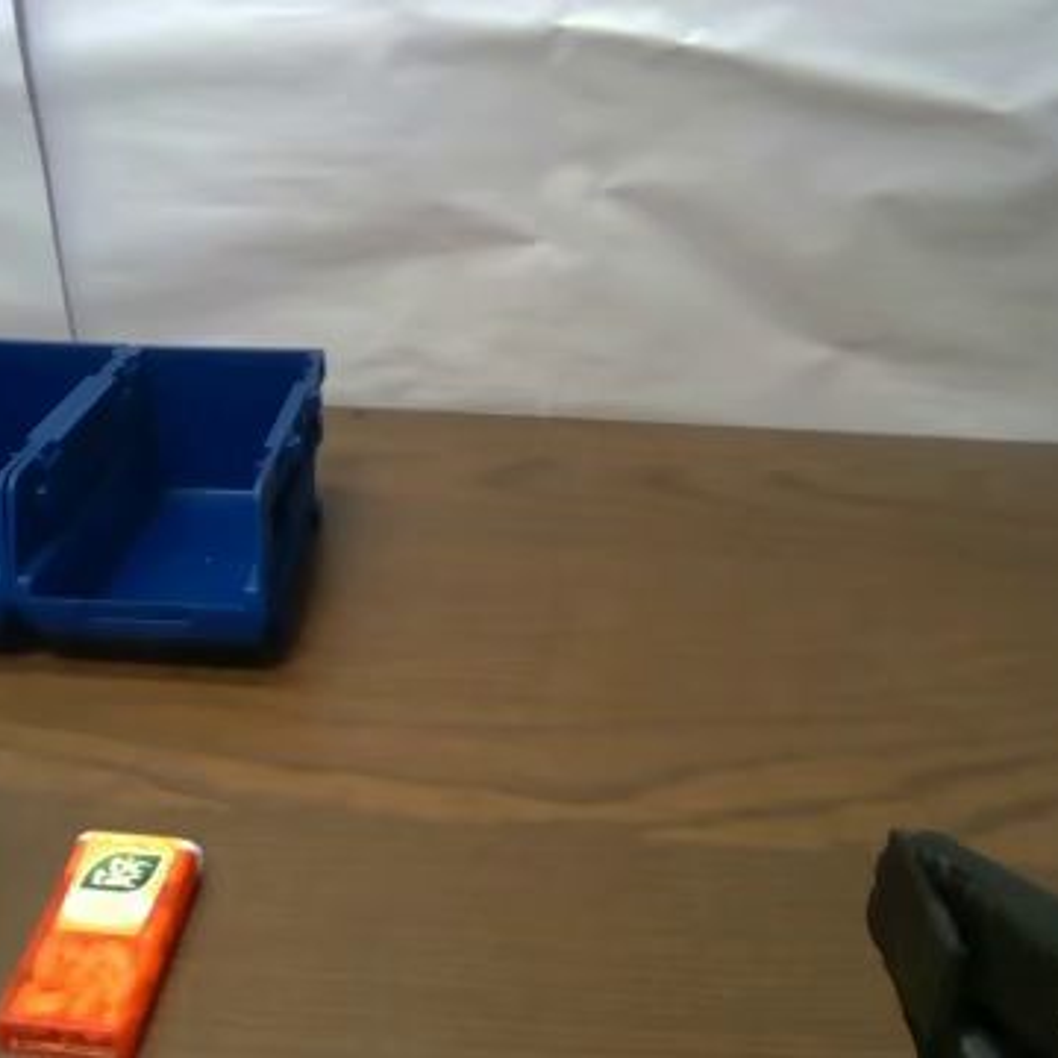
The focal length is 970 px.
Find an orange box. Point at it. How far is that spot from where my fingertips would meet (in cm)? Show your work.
Where the fingertips would meet: at (438, 834), depth: about 9.9 cm
Orange box: at (83, 983), depth: about 25.2 cm
Forward = object depth - fingertip depth = 25.2 - 9.9 = 15.3 cm
Right of the fingertips: about -9.3 cm
Down from the fingertips: about 8.6 cm
Total distance = sqrt(forward^2 + right^2 + down^2) = sqrt(15.3^2 + (-9.3)^2 + 8.6^2) = 19.9 cm
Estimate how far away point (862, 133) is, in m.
0.51
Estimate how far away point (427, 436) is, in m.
0.58
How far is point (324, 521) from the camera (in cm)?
49.4
